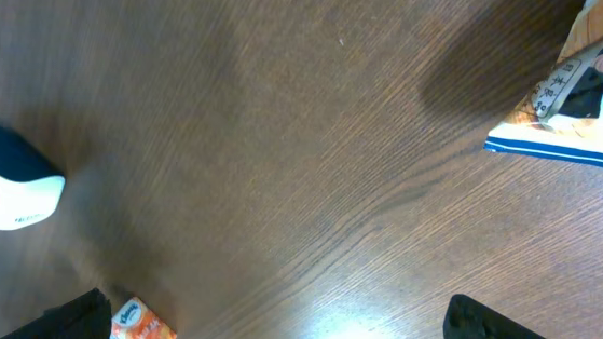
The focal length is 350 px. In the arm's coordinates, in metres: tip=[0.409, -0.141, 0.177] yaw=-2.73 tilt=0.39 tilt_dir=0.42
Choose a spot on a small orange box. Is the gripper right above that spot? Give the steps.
Small orange box: pixel (144, 336)
Where the gripper would land: (376, 131)
Gap right in the picture ≈ -0.244 m
Gap up in the picture ≈ -0.282 m
Picture right, in the arm's axes = (cos(yaw), sin(yaw)) = (cos(-2.73), sin(-2.73)) = (-0.916, -0.400)
Picture up, in the arm's axes = (-sin(yaw), cos(yaw)) = (0.400, -0.916)
Move = gap right × picture right + gap up × picture up = -0.244 × (-0.916, -0.400) + (-0.282) × (0.400, -0.916) = (0.111, 0.356) m
Goal = tip + move = (0.409, -0.141) + (0.111, 0.356) = (0.520, 0.215) m
Length of the move = √(0.111² + 0.356²) = 0.373 m
Lined up (within 0.02 m)? 0.373 ≥ 0.02, so no
